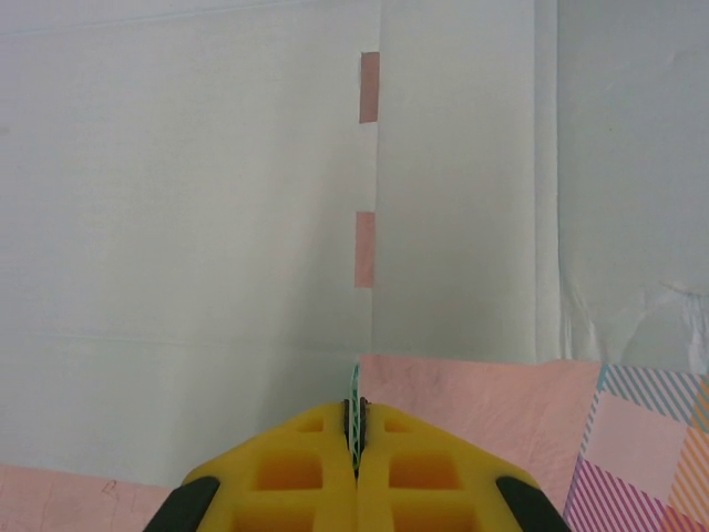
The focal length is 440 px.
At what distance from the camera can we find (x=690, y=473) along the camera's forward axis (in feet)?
1.44

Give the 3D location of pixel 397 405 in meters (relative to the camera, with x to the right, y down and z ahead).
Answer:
(0.036, 0.104, 0.329)

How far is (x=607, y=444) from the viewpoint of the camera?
1.656 feet

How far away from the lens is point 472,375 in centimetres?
37.0

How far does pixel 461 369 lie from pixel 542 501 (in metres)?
0.32

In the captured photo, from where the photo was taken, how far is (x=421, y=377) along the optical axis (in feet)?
1.11

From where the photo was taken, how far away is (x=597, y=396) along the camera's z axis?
0.52m

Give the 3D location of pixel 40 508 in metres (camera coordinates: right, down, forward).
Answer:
(-0.153, 0.119, 0.214)

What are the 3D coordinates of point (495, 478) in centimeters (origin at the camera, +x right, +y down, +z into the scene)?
(2.1, 3.0, 6.2)

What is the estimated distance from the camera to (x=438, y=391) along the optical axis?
0.35 m

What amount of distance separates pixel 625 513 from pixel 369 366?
401 millimetres

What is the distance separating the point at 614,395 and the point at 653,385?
0.04m

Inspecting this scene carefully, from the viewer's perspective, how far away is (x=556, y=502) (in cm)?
49.0

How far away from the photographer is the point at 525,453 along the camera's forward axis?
0.44 meters

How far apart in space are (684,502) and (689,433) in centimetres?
7.0

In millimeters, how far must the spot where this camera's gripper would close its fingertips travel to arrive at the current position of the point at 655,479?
530

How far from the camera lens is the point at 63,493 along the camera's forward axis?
218mm

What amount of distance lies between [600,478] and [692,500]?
88 mm

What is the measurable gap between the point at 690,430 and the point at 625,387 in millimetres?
69
